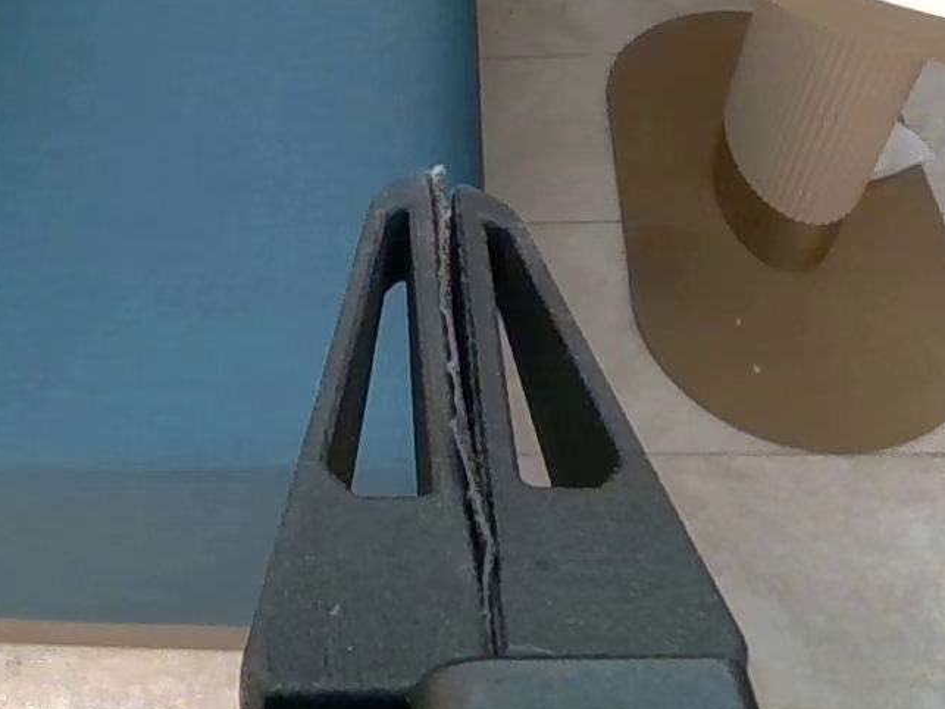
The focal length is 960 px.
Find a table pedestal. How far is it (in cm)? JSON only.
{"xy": [806, 312], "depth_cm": 106.2}
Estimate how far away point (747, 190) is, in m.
1.085
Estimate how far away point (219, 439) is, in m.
0.550
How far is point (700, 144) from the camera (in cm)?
122.7
